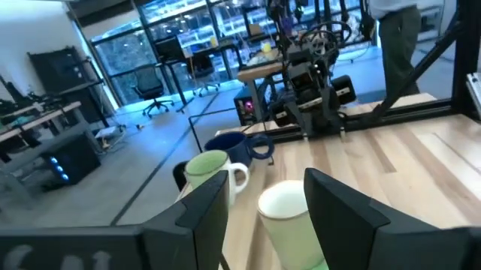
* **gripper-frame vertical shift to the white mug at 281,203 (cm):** down 16.2
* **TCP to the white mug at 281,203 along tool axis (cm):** 21.2
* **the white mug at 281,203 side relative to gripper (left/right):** right
